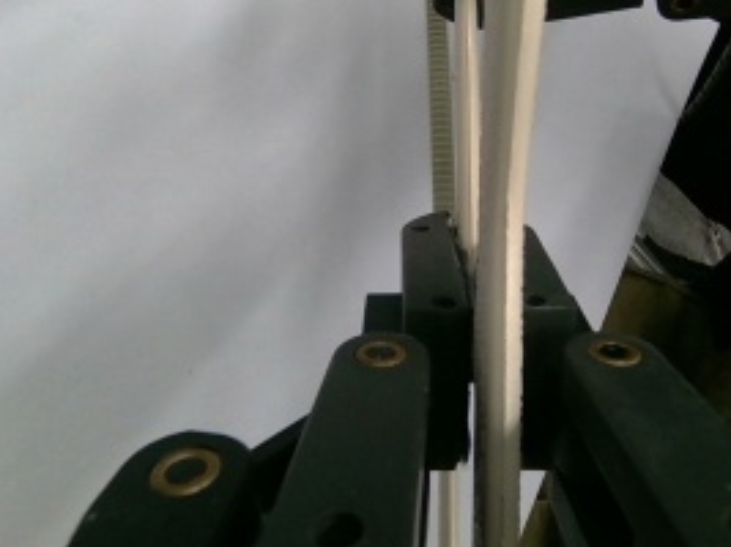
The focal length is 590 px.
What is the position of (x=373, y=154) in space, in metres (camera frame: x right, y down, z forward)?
(0.004, -0.046, 0.229)

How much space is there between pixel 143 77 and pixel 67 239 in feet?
0.196

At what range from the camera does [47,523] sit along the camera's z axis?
0.144 m

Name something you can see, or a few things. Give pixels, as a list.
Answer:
- hanger (502,116)

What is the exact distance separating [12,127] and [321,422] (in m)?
0.149

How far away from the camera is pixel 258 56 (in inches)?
8.55

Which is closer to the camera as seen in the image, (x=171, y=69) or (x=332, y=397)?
(x=332, y=397)

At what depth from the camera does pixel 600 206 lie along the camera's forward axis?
291mm

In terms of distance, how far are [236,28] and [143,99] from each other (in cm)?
4.9

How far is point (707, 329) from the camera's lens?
0.382 m

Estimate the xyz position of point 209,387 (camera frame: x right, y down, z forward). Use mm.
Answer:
(-43, 32, 171)

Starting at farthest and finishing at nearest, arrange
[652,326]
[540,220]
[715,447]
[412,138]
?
[652,326] → [540,220] → [412,138] → [715,447]

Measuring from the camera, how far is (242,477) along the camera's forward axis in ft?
0.203

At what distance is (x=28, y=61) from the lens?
17.8 cm

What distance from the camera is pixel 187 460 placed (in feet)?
0.213

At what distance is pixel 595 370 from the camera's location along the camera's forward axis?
7.1 centimetres

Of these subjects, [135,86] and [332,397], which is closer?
[332,397]

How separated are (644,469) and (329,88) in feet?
0.654
